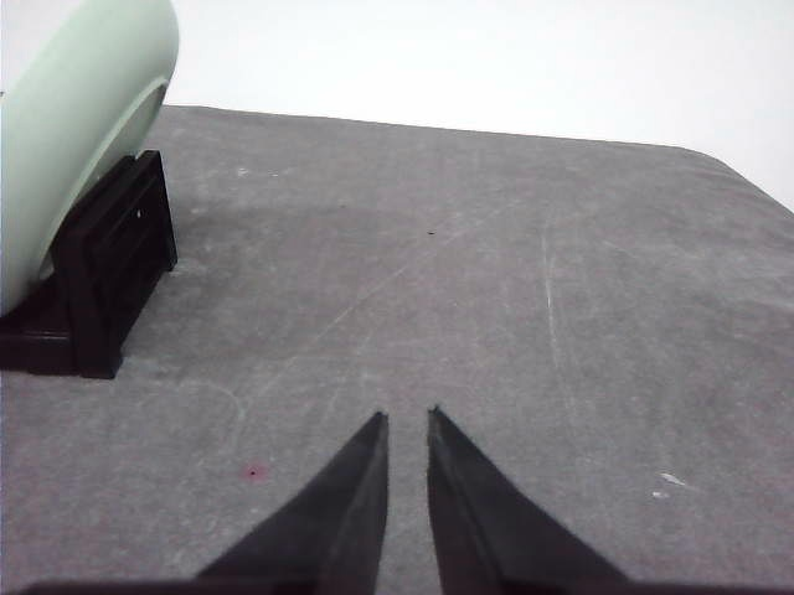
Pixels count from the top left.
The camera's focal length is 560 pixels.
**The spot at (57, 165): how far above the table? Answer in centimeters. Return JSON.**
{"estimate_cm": 11.8}

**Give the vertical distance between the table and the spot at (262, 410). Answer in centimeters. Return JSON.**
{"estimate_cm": 0.0}

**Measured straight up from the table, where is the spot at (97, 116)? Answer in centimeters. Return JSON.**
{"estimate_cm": 13.3}

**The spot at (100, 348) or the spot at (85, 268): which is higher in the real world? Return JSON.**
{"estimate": "spot at (85, 268)"}

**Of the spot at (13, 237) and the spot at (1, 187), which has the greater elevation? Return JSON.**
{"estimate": "spot at (1, 187)"}

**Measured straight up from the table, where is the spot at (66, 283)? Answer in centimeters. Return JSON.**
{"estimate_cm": 5.6}

